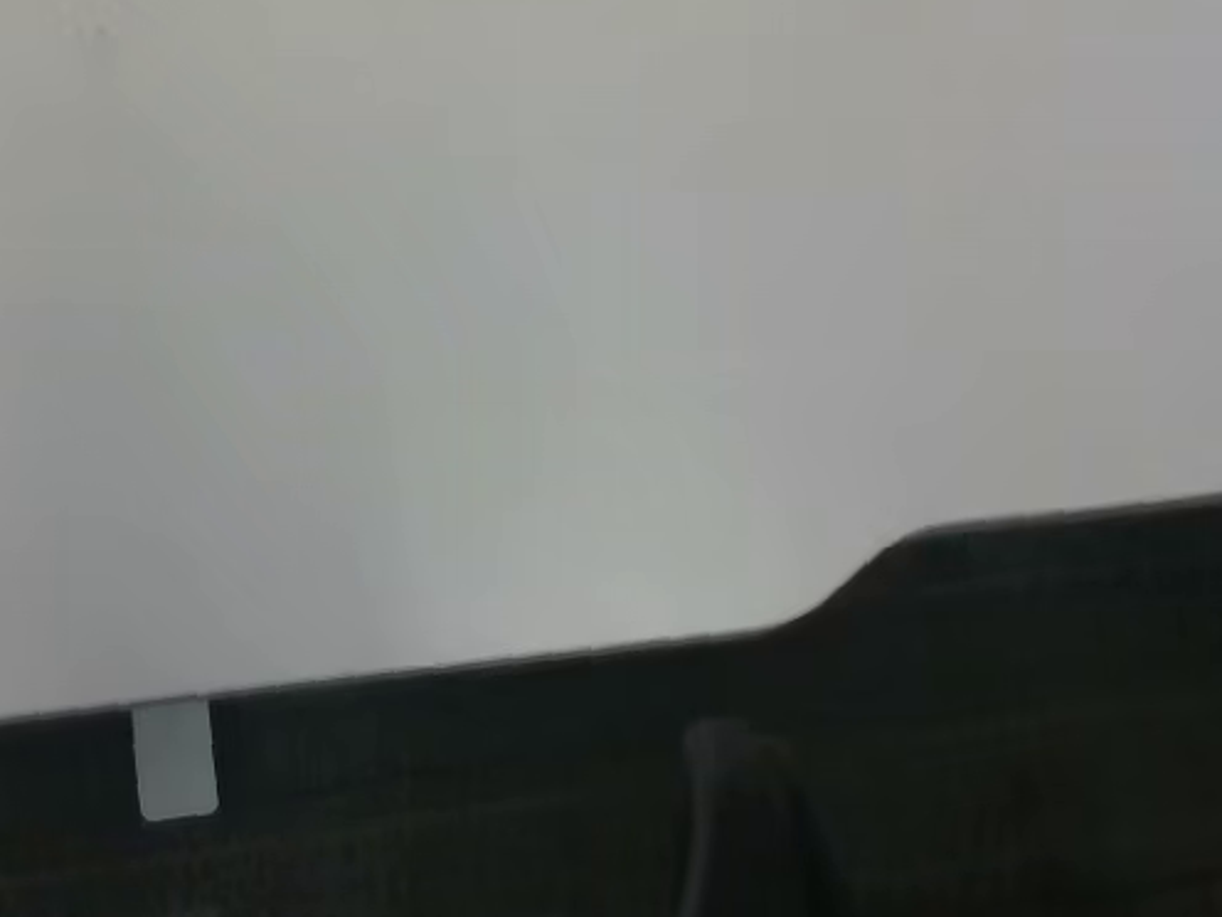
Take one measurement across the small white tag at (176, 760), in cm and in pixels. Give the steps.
Physical size: about 5.9 cm
Endpoints: (137, 764), (213, 757)
Apparent size = sqrt((213 - 137)^2 + (764 - 757)^2) = 76 px
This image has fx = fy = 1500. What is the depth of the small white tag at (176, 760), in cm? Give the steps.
Distance from the camera = focal length * physical size / apparent size = 1500 * 5.9 / 76 = 116.4 cm
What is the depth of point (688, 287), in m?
0.484
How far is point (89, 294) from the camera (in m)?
0.475
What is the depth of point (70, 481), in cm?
46.0
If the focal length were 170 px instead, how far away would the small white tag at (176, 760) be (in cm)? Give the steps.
Distance from the camera = focal length * physical size / apparent size = 170 * 5.9 / 76 = 13.2 cm
